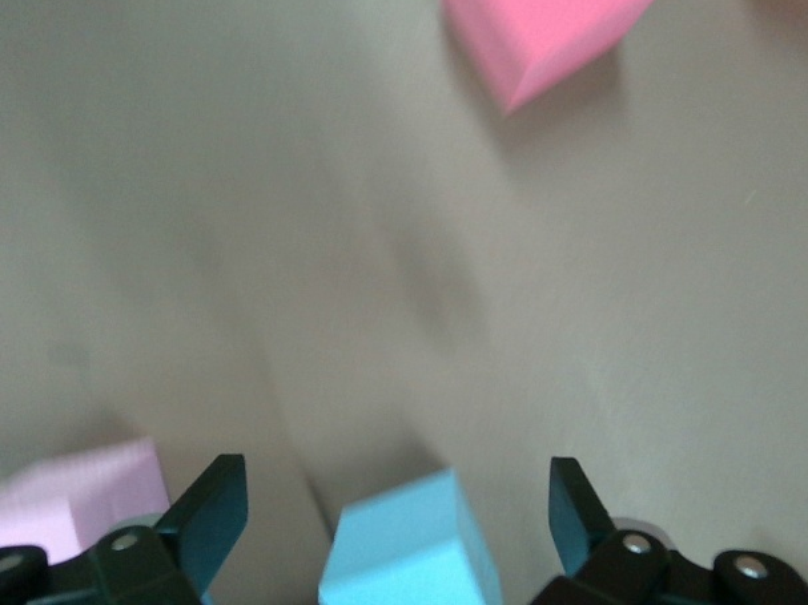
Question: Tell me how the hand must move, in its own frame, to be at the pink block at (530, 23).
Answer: right 0.044 m, up 0.152 m and forward 0.024 m

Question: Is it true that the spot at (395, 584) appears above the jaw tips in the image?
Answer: no

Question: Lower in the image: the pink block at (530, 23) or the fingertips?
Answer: the fingertips

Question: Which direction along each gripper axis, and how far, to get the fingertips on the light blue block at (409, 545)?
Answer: right 0.003 m, down 0.034 m and forward 0.022 m

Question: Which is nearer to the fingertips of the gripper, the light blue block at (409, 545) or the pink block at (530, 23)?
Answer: light blue block

